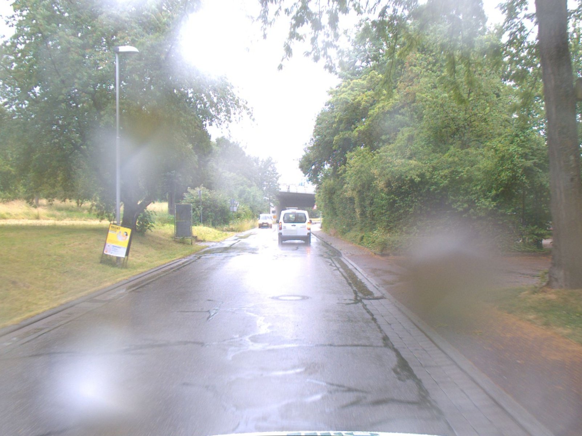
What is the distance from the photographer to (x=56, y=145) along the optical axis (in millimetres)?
22963

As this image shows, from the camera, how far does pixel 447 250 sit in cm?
2103

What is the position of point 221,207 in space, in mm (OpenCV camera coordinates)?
(-6712, -999, 56928)

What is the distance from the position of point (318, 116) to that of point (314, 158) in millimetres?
5553

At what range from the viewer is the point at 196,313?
9.31 metres

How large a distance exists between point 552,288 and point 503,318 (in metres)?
1.30

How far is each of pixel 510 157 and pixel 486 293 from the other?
1092 centimetres

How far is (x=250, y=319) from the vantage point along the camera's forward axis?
860cm

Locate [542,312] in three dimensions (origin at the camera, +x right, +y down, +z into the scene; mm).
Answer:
(3537, 1269, 8211)

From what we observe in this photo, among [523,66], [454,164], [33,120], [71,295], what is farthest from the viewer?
[33,120]

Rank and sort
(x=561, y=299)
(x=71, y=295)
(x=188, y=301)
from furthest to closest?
(x=71, y=295) → (x=188, y=301) → (x=561, y=299)

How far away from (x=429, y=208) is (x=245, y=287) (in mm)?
11905

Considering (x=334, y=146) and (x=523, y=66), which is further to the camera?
(x=334, y=146)

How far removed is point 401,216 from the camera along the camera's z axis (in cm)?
2293

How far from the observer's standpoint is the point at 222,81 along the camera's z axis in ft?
87.7

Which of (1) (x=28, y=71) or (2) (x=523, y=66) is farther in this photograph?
(1) (x=28, y=71)

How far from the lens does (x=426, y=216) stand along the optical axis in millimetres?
22368

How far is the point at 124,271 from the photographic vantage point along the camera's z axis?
643 inches

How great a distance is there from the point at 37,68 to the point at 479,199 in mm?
16075

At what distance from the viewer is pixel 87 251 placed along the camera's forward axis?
60.7 feet

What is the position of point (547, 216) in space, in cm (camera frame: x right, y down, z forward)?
(914, -4, 2073)

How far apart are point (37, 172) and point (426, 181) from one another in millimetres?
15060

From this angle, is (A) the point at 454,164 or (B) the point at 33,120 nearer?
(A) the point at 454,164
